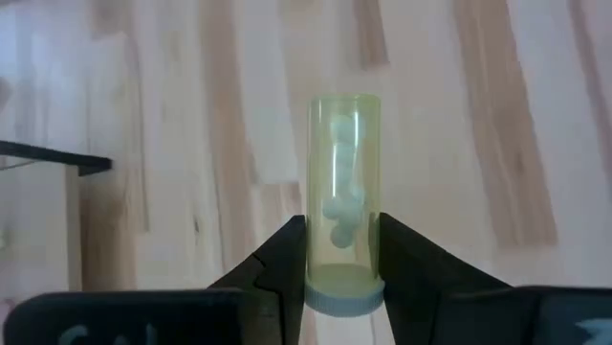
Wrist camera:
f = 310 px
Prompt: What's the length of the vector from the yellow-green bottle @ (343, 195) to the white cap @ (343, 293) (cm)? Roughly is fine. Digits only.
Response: 3

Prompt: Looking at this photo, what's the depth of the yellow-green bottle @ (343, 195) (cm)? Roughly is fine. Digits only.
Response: 9

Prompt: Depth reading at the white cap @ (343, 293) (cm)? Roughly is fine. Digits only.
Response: 8

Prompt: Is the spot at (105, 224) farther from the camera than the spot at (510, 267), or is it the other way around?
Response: spot at (105, 224)

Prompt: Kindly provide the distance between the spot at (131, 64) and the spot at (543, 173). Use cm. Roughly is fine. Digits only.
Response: 38

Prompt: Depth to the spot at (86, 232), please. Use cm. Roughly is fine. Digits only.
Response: 32

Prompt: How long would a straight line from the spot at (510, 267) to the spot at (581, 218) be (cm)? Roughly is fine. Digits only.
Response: 5

